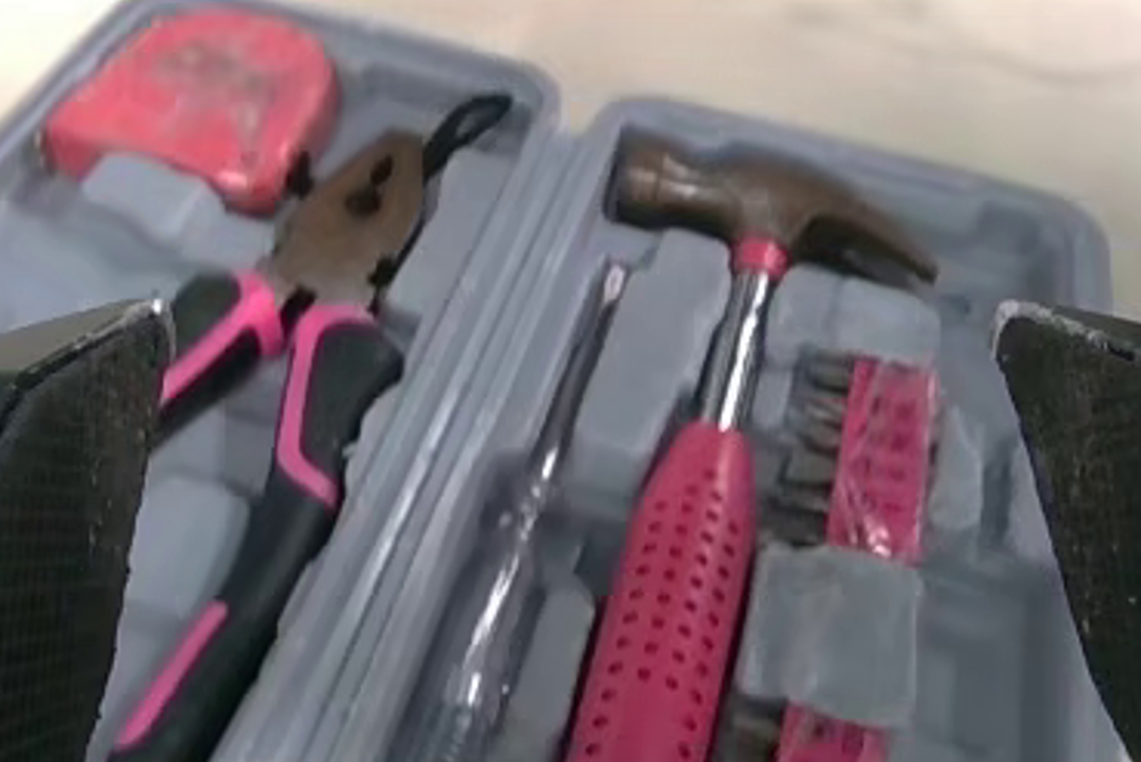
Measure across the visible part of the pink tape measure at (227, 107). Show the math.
Actual span ≈ 6.0 cm
Opposite edges: (84, 77), (328, 129)
Apparent span = √((328 − 84)² + (129 − 77)²) = 249 px
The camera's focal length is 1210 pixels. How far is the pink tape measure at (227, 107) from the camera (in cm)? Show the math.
Distance from the camera = focal length × actual span ÷ apparent span = 1210 × 6.0 ÷ 249 = 29.2 cm
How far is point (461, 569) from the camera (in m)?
0.211
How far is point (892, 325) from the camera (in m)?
0.251
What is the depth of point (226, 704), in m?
0.191
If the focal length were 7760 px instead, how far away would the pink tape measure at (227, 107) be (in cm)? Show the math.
Distance from the camera = focal length × actual span ÷ apparent span = 7760 × 6.0 ÷ 249 = 187.0 cm
